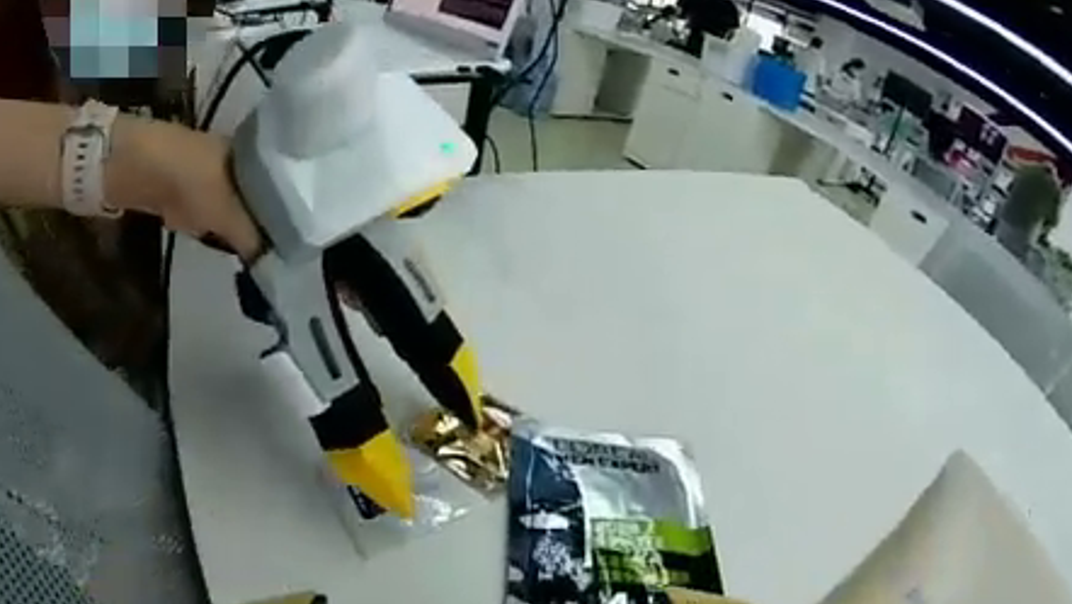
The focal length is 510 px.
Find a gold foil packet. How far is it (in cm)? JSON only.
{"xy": [474, 454], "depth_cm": 27.9}
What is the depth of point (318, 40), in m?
0.13
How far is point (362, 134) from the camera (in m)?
0.15
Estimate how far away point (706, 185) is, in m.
0.72
